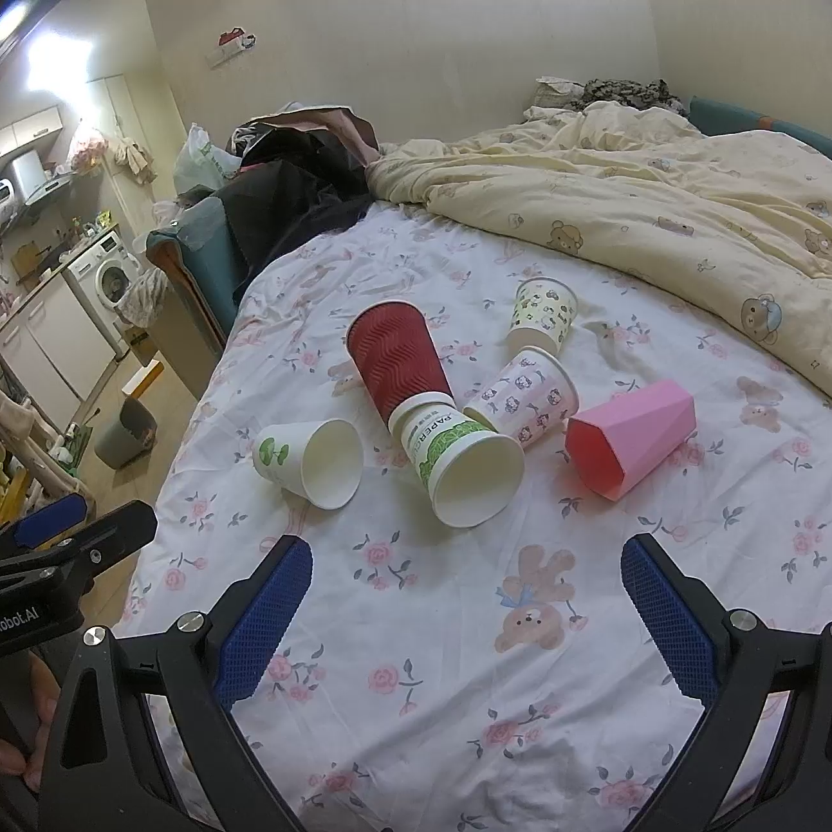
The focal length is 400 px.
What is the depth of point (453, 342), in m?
0.440
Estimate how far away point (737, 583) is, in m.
0.203
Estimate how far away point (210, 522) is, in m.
0.308
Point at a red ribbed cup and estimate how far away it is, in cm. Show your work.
Pixel: (390, 347)
Opposite edges: (360, 373), (432, 343)
Size in pixels = sqrt((432 - 360)**2 + (373 - 343)**2) = 78 px
True size ~ 7.1 cm
Depth = focal length * true size / size in pixels = 400 * 7.1 / 78 = 36.4 cm
